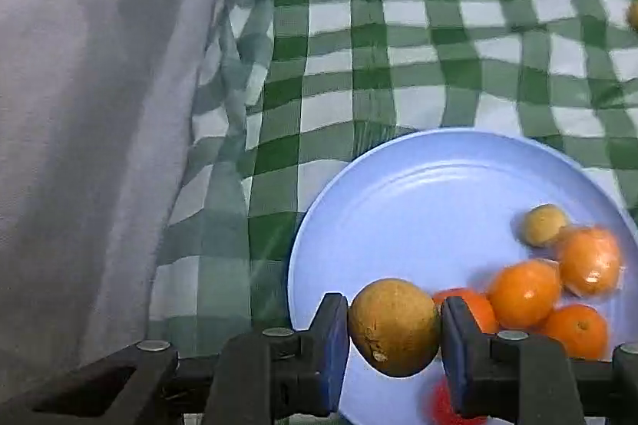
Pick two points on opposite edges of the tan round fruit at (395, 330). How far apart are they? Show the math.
Actual size ~ 2.5 cm
Opposite edges: (395, 278), (395, 377)
Apparent size = 377 - 278 = 99 px
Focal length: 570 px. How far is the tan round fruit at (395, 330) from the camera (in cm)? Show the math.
Depth = focal length * actual size / apparent size = 570 * 2.5 / 99 = 14.4 cm
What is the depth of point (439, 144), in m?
0.342
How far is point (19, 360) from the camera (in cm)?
19.9
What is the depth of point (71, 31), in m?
0.264
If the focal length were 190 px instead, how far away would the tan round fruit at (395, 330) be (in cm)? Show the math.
Depth = focal length * actual size / apparent size = 190 * 2.5 / 99 = 4.8 cm
